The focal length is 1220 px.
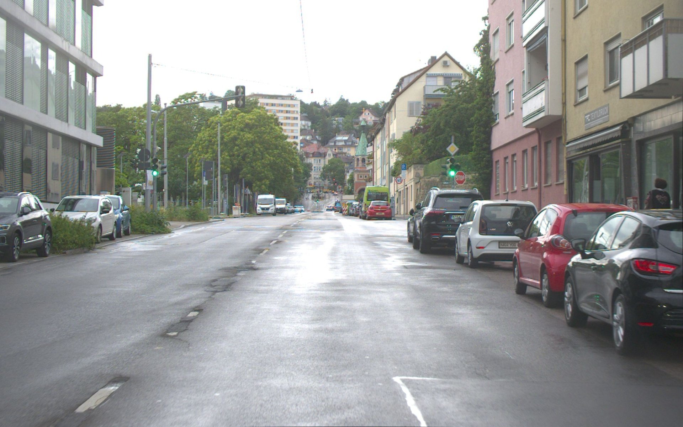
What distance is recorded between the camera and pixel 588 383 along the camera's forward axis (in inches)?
408

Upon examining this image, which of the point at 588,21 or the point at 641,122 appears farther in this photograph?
the point at 588,21

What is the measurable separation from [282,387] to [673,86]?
1598 centimetres

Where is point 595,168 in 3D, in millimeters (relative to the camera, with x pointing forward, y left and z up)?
(37701, -7919, 1256)

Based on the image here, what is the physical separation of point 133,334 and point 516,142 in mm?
39492

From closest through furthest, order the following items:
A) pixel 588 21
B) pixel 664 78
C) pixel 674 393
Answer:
1. pixel 674 393
2. pixel 664 78
3. pixel 588 21

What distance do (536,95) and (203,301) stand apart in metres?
31.8

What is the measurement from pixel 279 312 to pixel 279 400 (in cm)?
688

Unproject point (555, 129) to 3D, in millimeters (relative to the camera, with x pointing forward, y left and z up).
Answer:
(42864, -7617, 2787)

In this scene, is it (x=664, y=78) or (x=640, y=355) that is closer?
(x=640, y=355)

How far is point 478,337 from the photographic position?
44.4ft

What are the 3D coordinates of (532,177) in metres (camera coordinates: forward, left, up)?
(48.01, -7.61, 1.24)

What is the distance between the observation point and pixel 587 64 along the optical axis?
37.2 meters

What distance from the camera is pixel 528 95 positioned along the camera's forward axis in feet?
160

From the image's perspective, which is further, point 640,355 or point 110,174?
point 110,174

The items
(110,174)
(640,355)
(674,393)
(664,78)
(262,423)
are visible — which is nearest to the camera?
(262,423)

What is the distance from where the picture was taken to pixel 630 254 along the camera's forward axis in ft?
41.5

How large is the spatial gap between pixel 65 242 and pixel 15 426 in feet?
78.5

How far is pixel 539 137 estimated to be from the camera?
152 ft

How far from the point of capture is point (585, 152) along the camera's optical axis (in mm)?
36662

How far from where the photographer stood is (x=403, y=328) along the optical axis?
14.4 m

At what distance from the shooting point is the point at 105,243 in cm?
3484

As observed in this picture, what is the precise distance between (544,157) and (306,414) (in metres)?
38.1
